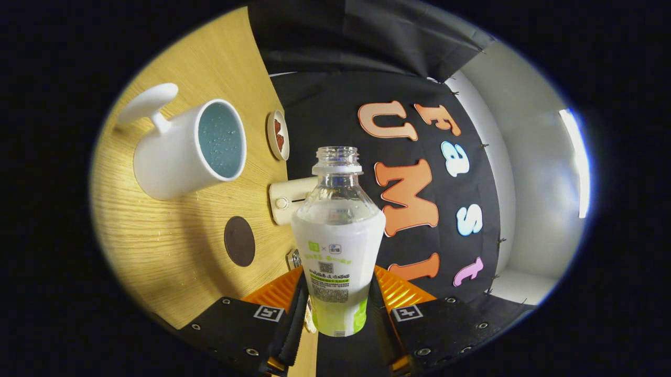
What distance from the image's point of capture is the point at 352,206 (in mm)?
91

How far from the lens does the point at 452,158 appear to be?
754mm

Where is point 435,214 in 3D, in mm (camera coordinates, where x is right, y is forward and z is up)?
(437, 693, -102)

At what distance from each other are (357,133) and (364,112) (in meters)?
0.153

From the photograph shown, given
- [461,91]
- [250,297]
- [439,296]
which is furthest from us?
[461,91]

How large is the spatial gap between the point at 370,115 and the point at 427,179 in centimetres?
43.8

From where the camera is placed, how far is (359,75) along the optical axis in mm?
760

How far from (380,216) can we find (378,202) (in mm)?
598

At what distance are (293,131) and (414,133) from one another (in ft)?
1.896

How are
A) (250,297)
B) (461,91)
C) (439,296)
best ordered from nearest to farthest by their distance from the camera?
(250,297) < (439,296) < (461,91)

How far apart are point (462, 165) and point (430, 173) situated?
25.9cm

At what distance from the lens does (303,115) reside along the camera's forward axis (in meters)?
0.704

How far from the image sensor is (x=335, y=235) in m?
0.081

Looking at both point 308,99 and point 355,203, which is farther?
point 308,99

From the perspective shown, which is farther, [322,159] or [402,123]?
[402,123]

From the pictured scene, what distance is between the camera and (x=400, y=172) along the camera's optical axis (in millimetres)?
702

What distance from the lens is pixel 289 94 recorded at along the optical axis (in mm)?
709

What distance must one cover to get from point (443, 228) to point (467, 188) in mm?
306

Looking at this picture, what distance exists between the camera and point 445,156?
749 mm

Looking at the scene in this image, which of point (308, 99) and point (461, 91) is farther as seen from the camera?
point (461, 91)

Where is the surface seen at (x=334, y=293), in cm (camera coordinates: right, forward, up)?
(-0.3, 9.7, -7.5)

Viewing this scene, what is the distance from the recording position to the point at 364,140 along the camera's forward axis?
0.711 meters

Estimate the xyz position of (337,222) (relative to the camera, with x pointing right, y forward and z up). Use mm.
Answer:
(-1, 83, -15)
